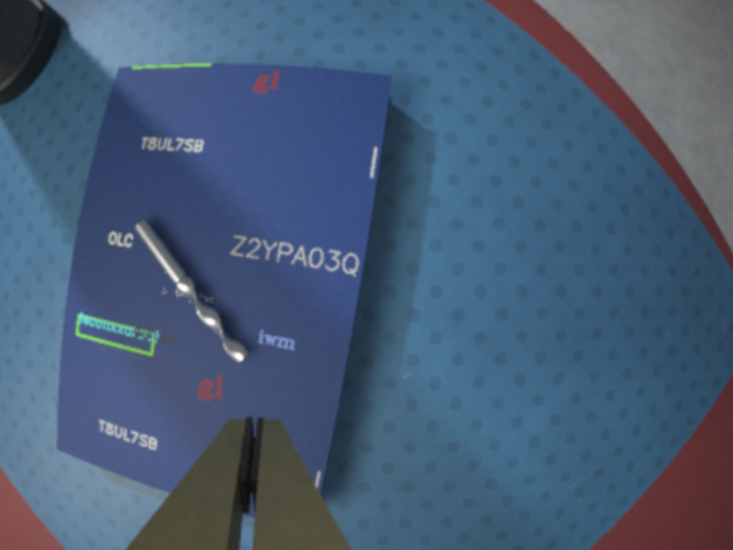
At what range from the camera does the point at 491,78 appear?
21.4 centimetres

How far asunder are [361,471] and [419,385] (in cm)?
5.4

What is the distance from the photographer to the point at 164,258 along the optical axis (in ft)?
0.587

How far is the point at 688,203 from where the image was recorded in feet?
0.694

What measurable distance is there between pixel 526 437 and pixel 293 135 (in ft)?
0.623

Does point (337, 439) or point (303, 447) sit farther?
point (337, 439)

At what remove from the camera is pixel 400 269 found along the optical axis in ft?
0.685

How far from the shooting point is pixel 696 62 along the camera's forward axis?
104.3 cm

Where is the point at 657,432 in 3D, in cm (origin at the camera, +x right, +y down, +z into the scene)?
(17.6, 8.8, 20.3)

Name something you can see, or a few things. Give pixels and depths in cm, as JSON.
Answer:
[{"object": "book", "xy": [248, 248], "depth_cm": 18.7}]

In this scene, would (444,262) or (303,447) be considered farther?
(444,262)

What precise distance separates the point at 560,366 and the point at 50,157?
1.069 ft

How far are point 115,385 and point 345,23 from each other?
233 millimetres

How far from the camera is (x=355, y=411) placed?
0.205m

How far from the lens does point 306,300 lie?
18.5 centimetres

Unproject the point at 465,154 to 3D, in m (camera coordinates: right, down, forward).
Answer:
(0.052, -0.062, 0.212)

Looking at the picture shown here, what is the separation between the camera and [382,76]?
191 millimetres
